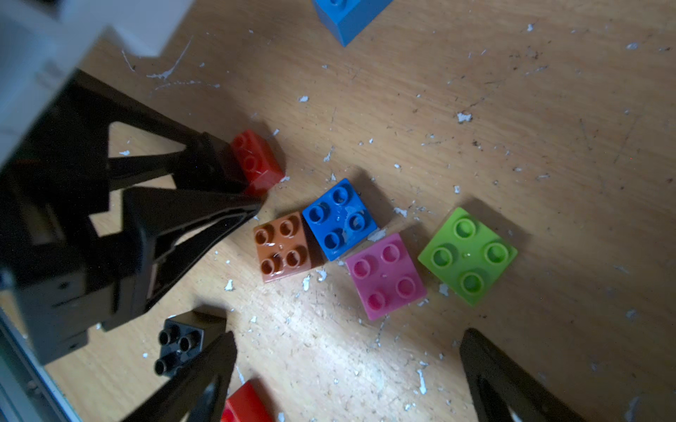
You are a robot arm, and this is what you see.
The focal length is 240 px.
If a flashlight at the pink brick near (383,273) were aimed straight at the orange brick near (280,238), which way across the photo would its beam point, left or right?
left
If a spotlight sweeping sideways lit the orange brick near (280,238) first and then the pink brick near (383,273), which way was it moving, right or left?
right
